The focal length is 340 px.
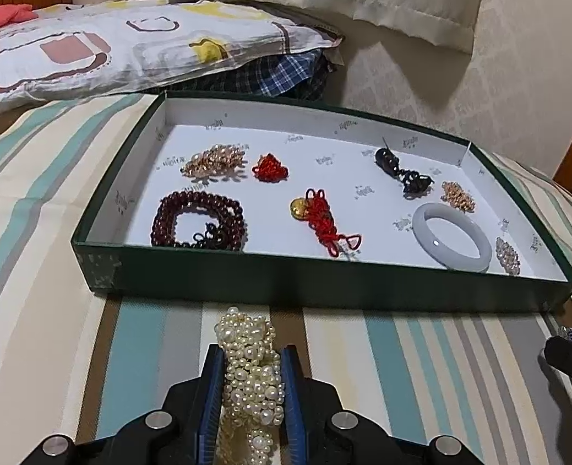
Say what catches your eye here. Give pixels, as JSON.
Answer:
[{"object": "pearl bracelet", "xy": [251, 385]}]

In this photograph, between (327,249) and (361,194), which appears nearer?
(327,249)

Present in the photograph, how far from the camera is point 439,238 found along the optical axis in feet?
0.787

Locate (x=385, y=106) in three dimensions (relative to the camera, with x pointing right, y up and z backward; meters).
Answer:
(0.302, 0.384, -0.947)

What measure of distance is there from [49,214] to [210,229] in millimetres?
115

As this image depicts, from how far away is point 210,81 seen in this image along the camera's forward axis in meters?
0.690

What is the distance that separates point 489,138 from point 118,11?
112.0 centimetres

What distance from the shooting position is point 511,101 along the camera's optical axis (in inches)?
27.52

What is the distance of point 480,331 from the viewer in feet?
0.587

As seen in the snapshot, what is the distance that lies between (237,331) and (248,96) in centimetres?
23.7

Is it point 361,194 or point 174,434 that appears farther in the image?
point 361,194

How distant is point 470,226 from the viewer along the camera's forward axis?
251 mm

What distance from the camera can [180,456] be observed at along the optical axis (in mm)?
60

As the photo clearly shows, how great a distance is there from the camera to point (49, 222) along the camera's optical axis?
0.592 feet

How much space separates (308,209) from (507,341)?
159mm

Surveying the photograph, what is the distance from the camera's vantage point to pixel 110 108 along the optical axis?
0.337 m

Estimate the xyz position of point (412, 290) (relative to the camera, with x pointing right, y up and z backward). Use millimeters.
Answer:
(66, -28, -165)

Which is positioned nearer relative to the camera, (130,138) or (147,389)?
(147,389)
